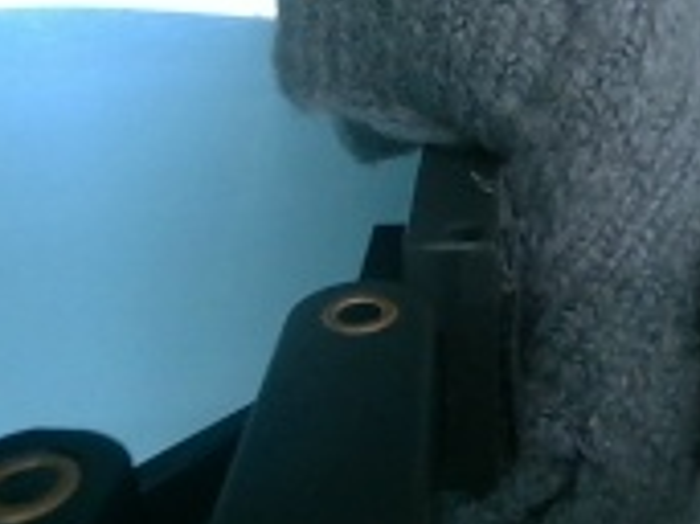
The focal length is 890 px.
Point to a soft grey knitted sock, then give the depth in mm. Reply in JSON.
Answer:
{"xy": [566, 79], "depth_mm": 84}

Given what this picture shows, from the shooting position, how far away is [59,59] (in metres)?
0.174

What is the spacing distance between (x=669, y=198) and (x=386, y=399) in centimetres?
3.6

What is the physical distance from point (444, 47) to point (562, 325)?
0.030m

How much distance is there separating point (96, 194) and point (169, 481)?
10.8cm

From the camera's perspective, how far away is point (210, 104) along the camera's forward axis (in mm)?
176

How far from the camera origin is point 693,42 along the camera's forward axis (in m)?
0.085

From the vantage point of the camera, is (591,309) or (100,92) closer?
(591,309)

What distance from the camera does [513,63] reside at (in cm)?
8.5

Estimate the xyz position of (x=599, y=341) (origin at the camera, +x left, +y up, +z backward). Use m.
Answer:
(-0.024, -0.008, -0.083)

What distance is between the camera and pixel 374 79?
0.297 feet

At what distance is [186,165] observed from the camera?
17.4cm

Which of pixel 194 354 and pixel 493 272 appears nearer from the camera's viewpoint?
pixel 493 272

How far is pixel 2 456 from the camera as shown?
7.0cm

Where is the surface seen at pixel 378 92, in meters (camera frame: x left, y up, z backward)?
(-0.003, 0.017, -0.091)

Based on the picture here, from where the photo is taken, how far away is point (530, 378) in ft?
0.282

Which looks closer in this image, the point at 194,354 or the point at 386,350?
the point at 386,350
